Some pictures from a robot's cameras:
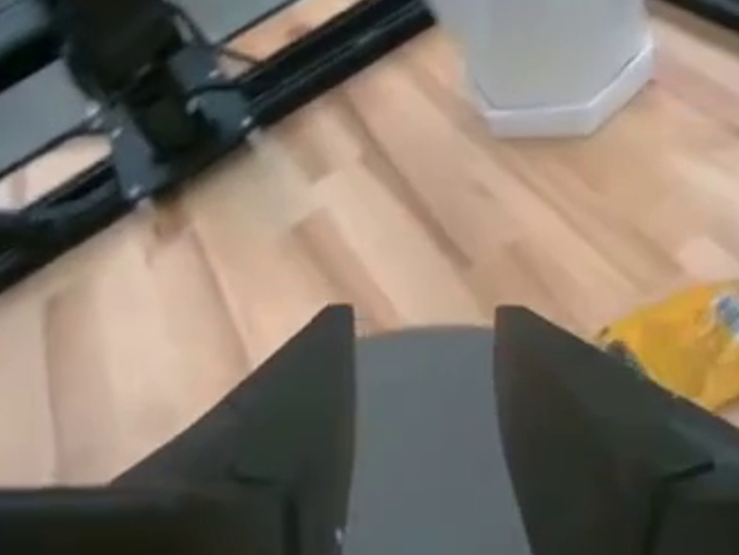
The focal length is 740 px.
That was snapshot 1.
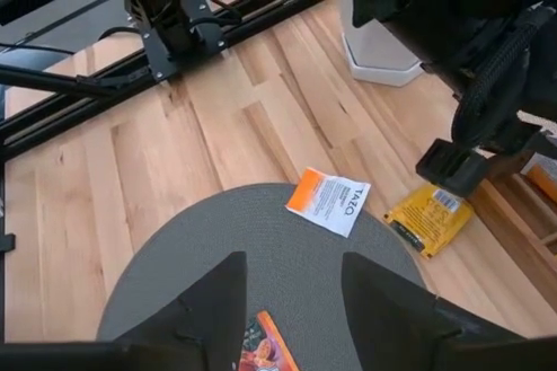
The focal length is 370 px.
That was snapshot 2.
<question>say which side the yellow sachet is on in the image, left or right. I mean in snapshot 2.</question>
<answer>right</answer>
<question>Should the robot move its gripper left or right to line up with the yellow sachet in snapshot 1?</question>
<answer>right</answer>
